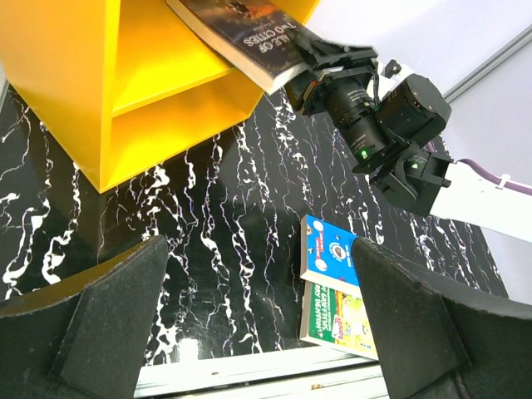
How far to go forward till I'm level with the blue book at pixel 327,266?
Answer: 19.7 cm
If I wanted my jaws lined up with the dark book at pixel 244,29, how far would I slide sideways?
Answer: Left by 3.1 cm
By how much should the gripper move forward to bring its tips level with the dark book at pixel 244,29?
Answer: 38.3 cm
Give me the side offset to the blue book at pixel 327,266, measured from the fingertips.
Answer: Right by 10.5 cm
